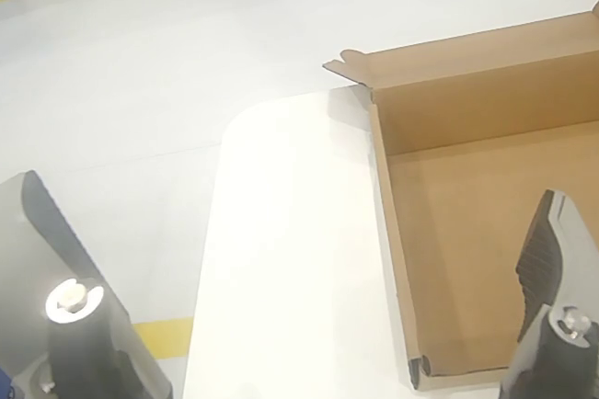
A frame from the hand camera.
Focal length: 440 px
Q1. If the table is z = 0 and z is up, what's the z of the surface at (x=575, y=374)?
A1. It's 23.4 cm up.

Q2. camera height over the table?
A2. The camera is at 32.0 cm.

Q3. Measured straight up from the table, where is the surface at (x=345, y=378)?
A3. It's 0.0 cm up.

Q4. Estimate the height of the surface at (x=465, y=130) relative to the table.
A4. It's 2.0 cm up.

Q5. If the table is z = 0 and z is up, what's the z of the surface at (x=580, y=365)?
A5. It's 23.4 cm up.

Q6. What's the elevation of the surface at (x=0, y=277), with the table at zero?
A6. It's 26.0 cm up.

